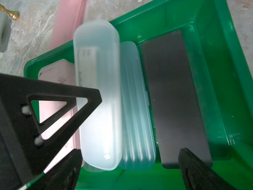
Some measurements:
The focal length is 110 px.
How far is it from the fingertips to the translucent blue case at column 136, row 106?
3.9 in
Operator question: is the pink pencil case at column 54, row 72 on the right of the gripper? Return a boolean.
false
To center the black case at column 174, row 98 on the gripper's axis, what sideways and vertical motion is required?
right: 2.8 in, up: 0.4 in
